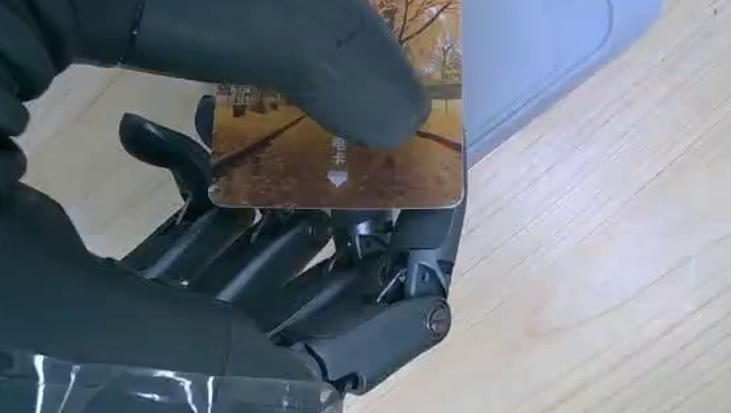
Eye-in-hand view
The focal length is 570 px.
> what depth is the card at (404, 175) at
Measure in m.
0.118
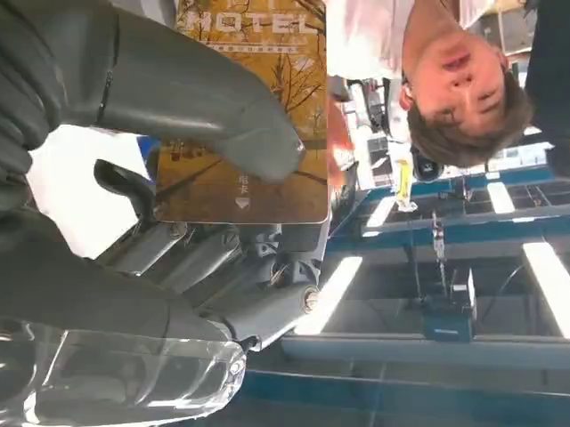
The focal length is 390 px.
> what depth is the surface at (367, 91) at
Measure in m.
1.853
